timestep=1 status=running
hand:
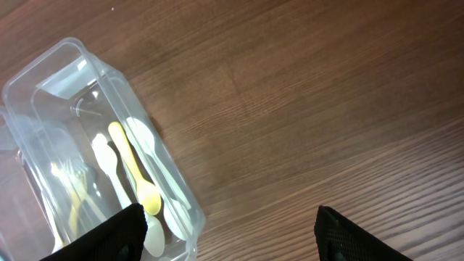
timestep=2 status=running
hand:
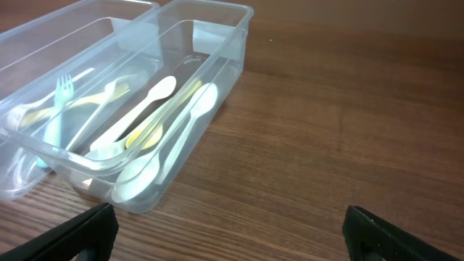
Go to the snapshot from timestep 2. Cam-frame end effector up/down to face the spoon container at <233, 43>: Up
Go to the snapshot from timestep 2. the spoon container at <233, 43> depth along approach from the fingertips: 255 millimeters
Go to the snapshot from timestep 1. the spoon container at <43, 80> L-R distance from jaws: Left by 263 millimeters
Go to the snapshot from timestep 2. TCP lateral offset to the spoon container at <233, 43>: Right by 3 millimeters
